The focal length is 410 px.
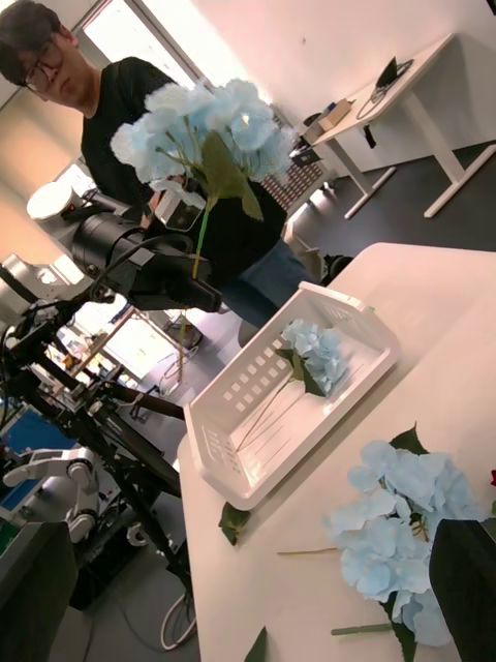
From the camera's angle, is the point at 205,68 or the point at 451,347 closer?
the point at 451,347

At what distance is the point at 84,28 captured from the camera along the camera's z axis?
12.796 ft

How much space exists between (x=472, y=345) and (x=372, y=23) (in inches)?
106.13

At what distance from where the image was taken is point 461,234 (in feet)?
6.939

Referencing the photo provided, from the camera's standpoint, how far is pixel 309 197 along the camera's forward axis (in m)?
4.360

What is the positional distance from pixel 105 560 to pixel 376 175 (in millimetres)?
3563

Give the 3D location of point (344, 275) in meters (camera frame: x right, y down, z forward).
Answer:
(0.253, -0.141, 1.012)

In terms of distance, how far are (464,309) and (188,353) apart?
387.3cm

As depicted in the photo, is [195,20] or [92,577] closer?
[92,577]

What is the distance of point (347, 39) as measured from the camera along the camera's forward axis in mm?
2661

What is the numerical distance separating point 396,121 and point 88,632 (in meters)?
3.810

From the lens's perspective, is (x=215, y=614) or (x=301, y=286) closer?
(x=215, y=614)

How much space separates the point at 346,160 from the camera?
10.969 ft

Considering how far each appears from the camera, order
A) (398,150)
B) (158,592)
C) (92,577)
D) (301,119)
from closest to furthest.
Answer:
(158,592), (92,577), (398,150), (301,119)

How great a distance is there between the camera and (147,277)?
432 millimetres

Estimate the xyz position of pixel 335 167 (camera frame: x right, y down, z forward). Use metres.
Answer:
(0.968, -1.732, 4.236)

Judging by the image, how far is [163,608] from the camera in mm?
1841

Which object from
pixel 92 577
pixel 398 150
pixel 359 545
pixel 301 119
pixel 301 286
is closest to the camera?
pixel 359 545

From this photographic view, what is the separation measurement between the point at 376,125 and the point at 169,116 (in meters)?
3.380

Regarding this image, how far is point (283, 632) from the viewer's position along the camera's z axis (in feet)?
1.549

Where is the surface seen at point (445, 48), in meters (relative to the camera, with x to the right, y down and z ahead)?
(1.116, -1.563, 2.208)

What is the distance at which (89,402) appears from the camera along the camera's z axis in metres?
1.041

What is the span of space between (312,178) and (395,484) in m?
4.363
